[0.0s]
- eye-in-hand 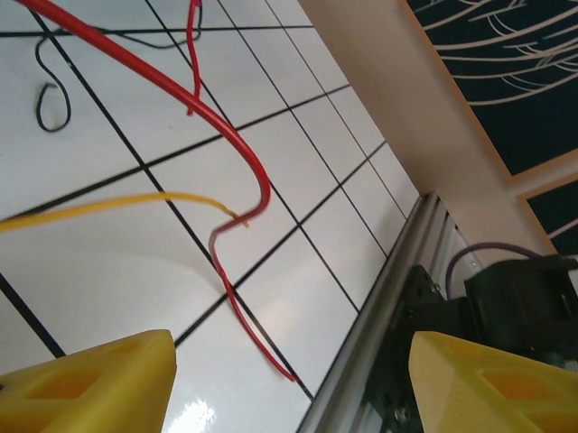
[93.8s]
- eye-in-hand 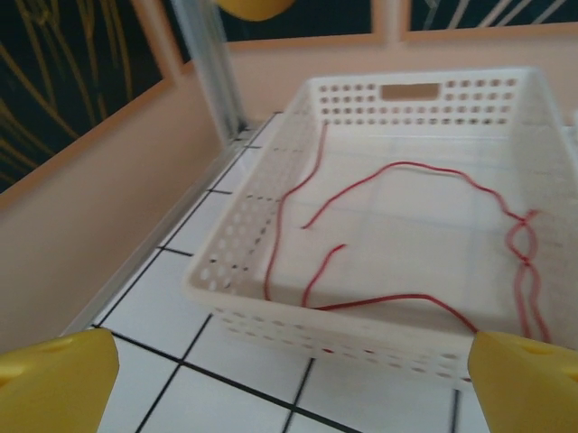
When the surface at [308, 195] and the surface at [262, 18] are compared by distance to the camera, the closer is the surface at [308, 195].
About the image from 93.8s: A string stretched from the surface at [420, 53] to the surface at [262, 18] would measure 0.213 metres.
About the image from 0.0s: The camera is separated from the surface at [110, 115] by 0.230 metres.
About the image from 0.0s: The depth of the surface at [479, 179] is 0.570 metres.
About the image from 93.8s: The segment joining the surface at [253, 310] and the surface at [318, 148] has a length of 0.292 metres.
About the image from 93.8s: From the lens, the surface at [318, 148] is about 0.464 metres away.
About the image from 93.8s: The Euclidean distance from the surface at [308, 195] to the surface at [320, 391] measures 0.214 metres.
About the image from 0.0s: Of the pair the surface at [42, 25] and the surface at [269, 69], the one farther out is the surface at [269, 69].
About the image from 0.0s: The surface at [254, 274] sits 0.262 metres from the camera.
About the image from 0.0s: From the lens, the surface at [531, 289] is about 0.273 metres away.
